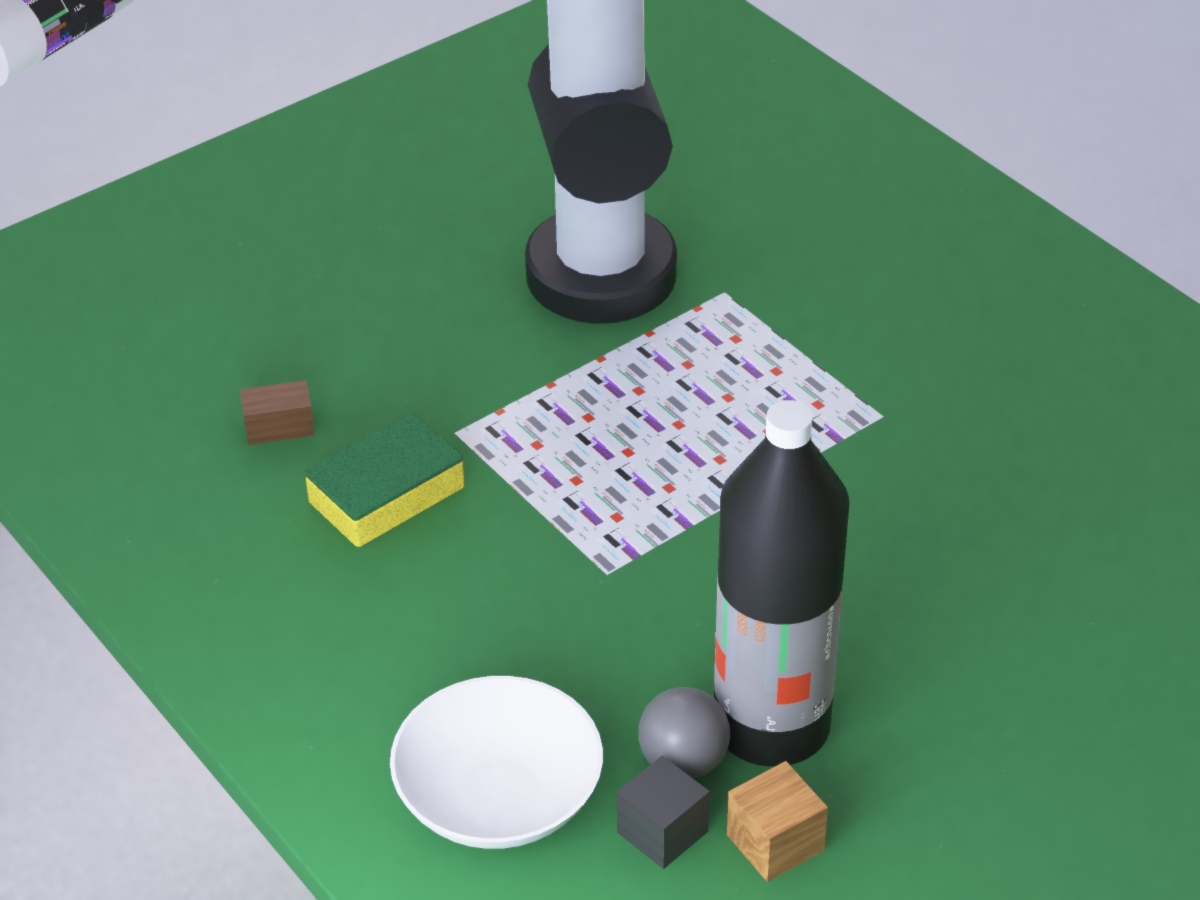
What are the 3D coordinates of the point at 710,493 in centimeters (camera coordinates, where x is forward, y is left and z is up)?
(197.5, -9.1, -3.6)

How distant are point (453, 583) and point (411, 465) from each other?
0.362 ft

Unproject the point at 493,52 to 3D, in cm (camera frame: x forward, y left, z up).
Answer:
(244.0, 10.8, 40.3)

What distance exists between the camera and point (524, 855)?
67.40 inches

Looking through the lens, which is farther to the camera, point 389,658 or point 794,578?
point 389,658

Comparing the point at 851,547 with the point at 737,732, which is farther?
the point at 851,547

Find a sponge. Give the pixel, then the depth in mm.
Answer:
(384,479), 1940 mm

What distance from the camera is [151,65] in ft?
11.82

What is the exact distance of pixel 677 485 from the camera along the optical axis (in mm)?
1982

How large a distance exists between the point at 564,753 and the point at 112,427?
21.16 inches

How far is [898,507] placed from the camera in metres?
1.96

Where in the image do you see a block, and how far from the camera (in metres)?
[277,412], 2.005 metres

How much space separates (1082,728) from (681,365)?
0.50 meters

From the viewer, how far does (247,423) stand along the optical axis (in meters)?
2.01

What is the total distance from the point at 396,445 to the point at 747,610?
42.3 centimetres

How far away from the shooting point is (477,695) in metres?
1.77

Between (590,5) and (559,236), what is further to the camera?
(559,236)

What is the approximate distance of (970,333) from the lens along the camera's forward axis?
2.12 m

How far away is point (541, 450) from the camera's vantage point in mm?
2014
